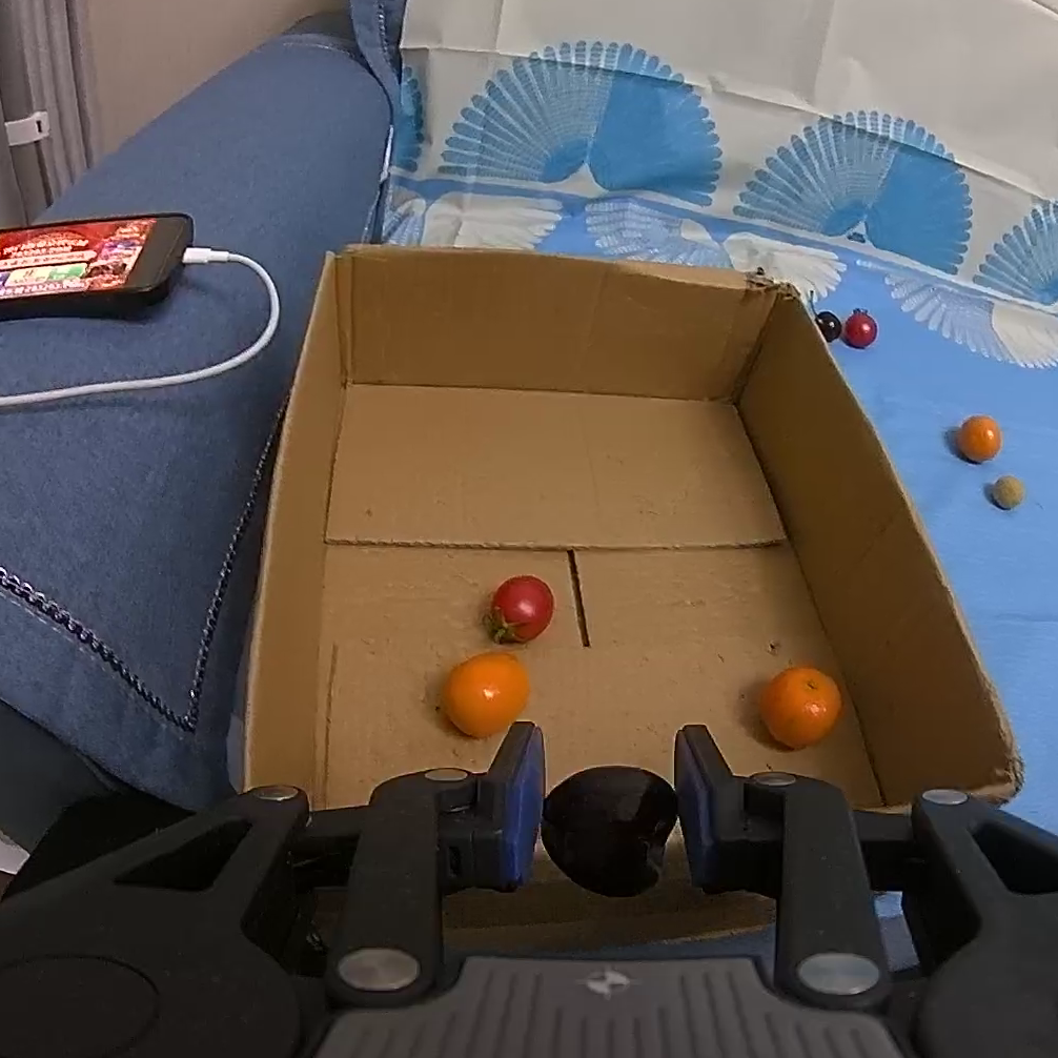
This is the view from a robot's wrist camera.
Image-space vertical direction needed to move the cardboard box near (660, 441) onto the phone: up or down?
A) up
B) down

A

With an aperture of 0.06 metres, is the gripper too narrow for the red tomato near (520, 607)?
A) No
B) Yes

A

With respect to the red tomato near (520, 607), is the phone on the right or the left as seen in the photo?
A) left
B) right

A

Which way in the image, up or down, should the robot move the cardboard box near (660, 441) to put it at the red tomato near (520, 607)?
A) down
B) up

A

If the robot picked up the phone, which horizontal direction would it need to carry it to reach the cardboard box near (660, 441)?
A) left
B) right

B

